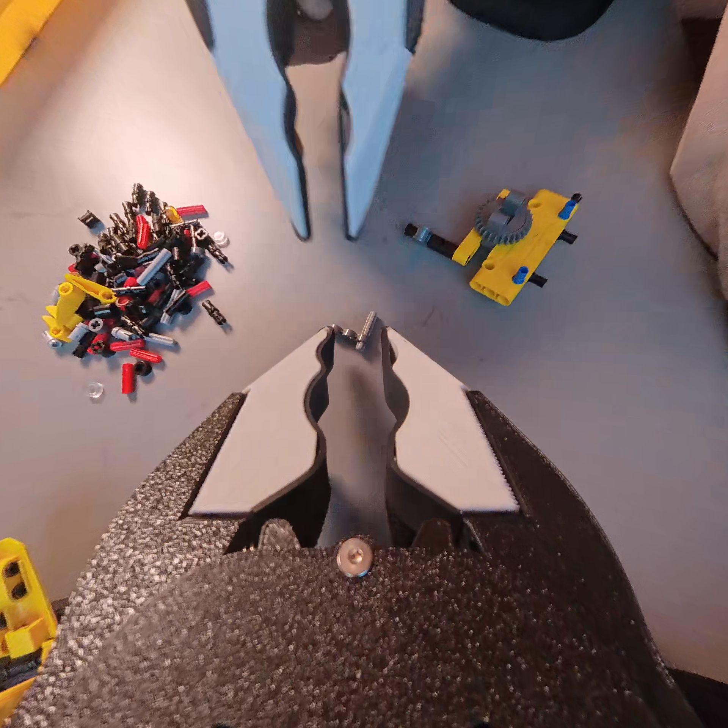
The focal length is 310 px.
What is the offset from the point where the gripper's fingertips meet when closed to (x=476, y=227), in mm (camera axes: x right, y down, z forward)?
(60, -59, 11)

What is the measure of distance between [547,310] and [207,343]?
189mm

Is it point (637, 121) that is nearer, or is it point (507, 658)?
point (507, 658)

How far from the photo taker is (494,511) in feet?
0.208

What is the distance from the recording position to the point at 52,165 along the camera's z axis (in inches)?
7.69

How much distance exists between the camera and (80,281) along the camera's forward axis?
0.517ft

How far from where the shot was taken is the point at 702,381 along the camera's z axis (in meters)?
0.159

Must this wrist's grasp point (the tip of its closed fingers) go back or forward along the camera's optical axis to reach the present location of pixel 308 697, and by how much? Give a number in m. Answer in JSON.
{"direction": "back", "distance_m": 0.114}

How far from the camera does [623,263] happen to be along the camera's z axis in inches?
6.95

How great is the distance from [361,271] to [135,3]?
0.282 m

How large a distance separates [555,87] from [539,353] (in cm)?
19.3

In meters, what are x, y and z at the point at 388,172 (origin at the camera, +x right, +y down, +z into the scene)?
(0.015, -0.121, 0.194)

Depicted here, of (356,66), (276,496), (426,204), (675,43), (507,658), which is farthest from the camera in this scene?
(675,43)

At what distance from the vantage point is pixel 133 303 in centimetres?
16.2

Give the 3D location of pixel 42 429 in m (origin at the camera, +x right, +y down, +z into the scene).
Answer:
(-0.164, 0.033, 0.156)

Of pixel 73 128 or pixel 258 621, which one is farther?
pixel 73 128

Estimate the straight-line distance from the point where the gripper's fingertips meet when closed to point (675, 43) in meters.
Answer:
0.316

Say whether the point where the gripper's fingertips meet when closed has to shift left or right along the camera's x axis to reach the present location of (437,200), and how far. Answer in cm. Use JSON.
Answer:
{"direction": "right", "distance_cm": 4.5}

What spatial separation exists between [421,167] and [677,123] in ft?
0.568

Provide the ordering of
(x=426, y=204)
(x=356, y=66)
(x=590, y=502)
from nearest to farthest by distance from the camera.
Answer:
(x=356, y=66), (x=590, y=502), (x=426, y=204)

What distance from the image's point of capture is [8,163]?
19.6 cm

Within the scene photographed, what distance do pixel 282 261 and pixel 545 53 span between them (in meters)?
0.242

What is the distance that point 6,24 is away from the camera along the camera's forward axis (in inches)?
7.85

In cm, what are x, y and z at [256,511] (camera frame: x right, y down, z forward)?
(-2.2, 3.0, 6.3)

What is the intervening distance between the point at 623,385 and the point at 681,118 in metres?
0.194

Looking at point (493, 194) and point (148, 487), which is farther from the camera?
point (493, 194)

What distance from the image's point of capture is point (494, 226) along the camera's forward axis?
0.155m
